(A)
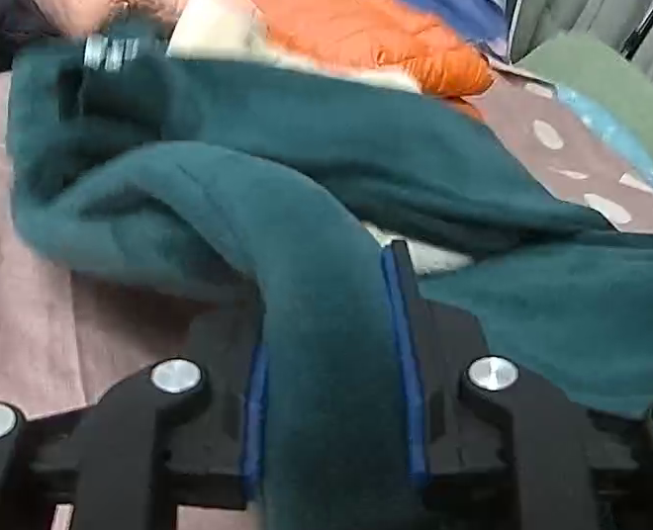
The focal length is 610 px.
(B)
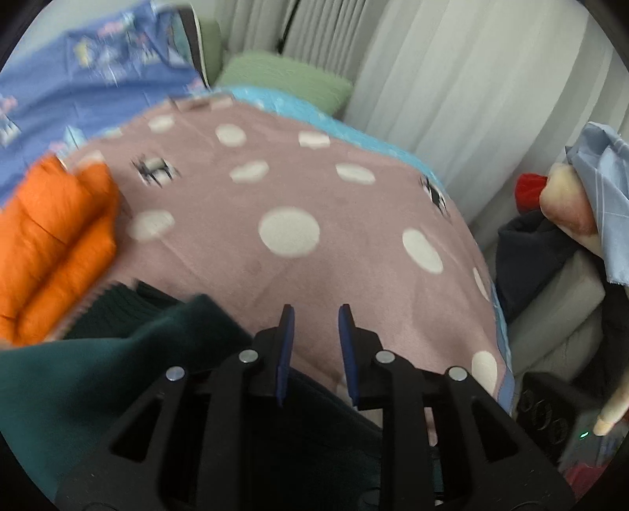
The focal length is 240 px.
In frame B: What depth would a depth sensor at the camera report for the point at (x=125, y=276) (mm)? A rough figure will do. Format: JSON {"result_mm": 187}
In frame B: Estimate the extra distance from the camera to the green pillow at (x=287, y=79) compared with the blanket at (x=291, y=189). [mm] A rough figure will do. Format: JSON {"result_mm": 344}
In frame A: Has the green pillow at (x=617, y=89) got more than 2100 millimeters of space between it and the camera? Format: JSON {"result": false}
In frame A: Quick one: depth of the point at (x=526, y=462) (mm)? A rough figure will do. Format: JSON {"result_mm": 70}
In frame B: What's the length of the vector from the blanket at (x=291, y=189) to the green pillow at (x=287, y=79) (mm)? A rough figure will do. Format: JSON {"result_mm": 609}
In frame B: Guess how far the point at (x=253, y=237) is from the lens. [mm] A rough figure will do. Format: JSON {"result_mm": 252}
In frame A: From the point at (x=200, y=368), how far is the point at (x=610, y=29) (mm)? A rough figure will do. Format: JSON {"result_mm": 1727}
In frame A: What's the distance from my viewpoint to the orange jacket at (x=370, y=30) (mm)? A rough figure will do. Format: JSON {"result_mm": 650}
